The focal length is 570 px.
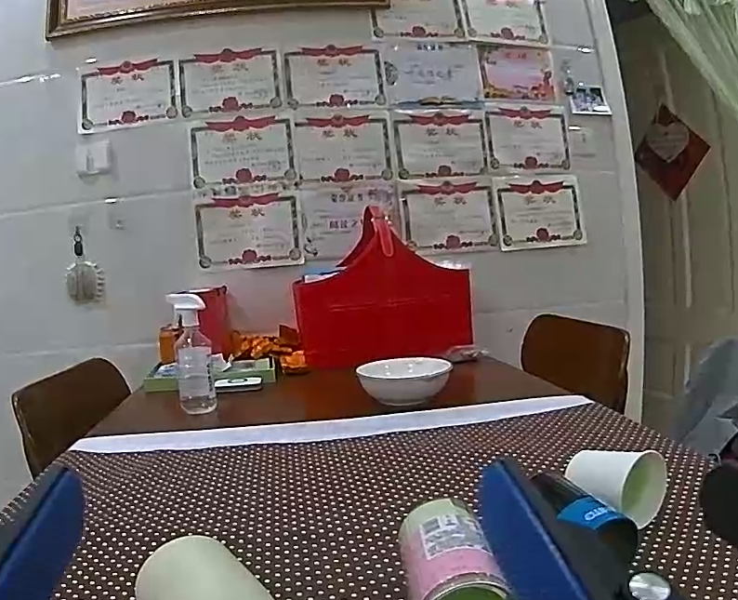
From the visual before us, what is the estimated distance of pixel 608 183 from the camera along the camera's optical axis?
5.319ft

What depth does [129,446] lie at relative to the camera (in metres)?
0.775

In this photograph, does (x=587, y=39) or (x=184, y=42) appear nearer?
(x=184, y=42)

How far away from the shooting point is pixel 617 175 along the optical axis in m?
1.625

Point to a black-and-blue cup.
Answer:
[592,516]

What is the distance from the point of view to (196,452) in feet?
2.459

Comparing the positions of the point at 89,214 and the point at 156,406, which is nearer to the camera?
the point at 156,406

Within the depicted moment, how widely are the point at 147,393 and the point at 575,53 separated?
1540mm

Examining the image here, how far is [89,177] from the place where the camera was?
137.0 centimetres

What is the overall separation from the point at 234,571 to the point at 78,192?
1.329m

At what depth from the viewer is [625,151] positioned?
5.331ft

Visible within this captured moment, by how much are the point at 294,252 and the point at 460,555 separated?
3.924 ft

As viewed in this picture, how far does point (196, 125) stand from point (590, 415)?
117.3cm

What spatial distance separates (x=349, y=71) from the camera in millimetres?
1470

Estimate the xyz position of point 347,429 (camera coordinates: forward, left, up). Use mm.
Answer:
(826, 30, -189)

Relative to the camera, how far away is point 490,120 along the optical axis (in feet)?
5.071

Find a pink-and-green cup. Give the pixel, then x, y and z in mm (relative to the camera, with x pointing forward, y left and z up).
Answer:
[457, 567], at (332, -61, -167)

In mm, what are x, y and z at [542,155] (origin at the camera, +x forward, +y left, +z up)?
(1579, -512, 414)
